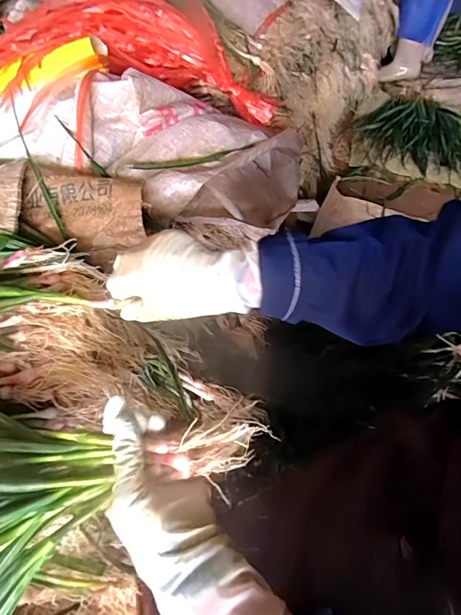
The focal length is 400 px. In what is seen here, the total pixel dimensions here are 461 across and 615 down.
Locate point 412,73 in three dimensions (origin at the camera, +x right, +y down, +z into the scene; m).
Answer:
(0.921, -1.184, 1.873)

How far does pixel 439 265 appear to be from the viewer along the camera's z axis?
0.297 m

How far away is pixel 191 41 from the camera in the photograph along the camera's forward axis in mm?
661

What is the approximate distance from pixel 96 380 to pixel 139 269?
14.8cm

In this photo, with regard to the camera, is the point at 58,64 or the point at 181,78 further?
the point at 181,78

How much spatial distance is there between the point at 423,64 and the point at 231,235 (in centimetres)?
198.7

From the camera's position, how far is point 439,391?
2.613 feet

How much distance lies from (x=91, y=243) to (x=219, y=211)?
205 mm

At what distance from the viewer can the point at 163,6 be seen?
2.075ft

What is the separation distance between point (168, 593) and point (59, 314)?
10.88 inches

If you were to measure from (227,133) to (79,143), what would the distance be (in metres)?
0.218

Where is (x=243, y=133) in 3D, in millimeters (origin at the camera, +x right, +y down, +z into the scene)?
(21, -280, 621)

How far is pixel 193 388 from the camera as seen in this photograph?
54.6 cm

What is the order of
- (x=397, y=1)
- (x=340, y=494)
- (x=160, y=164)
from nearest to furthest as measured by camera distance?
(x=340, y=494) < (x=160, y=164) < (x=397, y=1)

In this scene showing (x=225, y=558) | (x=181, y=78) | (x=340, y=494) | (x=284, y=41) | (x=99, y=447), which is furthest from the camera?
(x=284, y=41)

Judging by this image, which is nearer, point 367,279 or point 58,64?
point 367,279

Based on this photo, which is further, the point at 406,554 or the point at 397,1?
the point at 397,1

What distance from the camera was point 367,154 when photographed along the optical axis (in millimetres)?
1372

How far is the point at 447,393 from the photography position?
0.800m

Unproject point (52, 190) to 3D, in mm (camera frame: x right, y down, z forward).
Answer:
(-240, -161, 546)

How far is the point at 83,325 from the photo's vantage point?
0.452m

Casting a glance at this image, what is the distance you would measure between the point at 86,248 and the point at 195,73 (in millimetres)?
413

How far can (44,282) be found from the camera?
479mm
